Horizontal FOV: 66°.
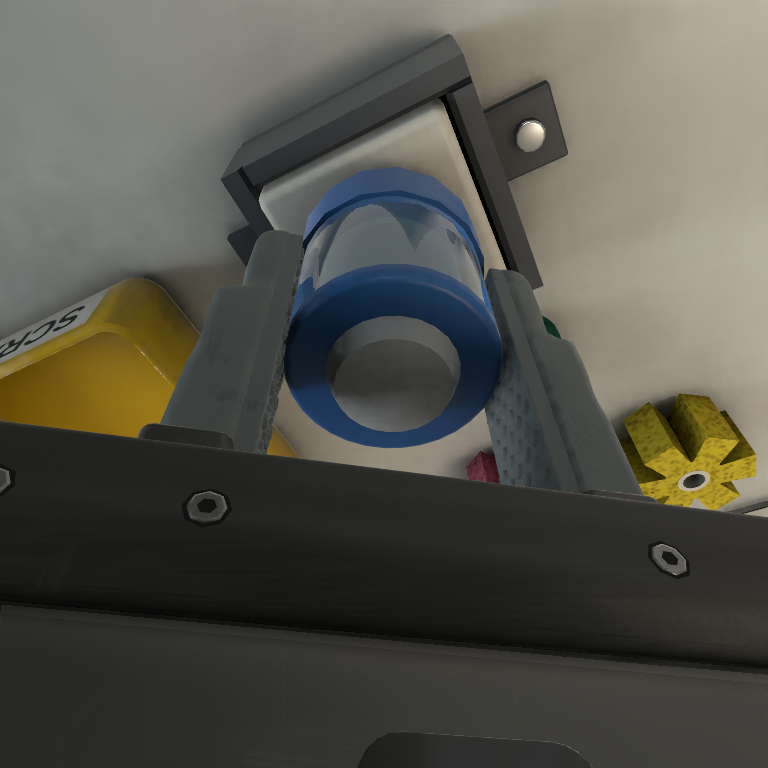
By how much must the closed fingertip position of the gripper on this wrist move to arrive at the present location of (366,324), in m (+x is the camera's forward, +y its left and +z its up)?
(-0.037, 0.005, -0.014)

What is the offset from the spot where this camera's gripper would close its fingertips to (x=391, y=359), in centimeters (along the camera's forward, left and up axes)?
(-3.9, 0.0, -2.0)

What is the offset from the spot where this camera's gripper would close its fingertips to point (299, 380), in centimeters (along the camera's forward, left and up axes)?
(-2.7, 1.9, -2.4)

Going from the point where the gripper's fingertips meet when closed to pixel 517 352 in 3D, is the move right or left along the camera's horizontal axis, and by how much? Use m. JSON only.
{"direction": "right", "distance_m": 0.025}

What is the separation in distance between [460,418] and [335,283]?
4.2 centimetres

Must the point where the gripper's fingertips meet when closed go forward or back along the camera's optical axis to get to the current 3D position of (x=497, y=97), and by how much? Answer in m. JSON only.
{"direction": "forward", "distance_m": 0.032}

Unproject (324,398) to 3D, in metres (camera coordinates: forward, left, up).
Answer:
(0.127, 0.013, -0.003)

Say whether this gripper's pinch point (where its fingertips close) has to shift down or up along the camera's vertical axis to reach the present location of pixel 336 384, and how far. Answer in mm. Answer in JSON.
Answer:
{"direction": "down", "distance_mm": 25}

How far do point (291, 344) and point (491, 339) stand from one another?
4.0 centimetres

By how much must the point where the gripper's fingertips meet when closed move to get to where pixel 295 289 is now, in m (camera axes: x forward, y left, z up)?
(-0.025, 0.020, -0.005)

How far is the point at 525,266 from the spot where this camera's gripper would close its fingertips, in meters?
0.054

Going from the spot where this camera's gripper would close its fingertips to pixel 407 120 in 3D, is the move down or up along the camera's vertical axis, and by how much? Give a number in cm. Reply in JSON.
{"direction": "up", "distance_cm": 4.2}

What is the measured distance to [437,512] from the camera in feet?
0.212

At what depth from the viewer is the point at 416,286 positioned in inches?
4.32

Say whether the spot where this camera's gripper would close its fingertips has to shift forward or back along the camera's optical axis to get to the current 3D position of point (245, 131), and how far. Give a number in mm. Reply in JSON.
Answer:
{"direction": "forward", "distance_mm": 37}

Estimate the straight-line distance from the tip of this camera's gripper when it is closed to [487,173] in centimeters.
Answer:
4.5

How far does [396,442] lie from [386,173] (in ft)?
0.219

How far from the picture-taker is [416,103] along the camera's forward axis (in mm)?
153

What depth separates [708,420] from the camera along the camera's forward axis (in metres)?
0.245

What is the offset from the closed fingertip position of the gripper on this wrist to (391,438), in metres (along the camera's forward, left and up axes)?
(-0.017, 0.000, -0.037)
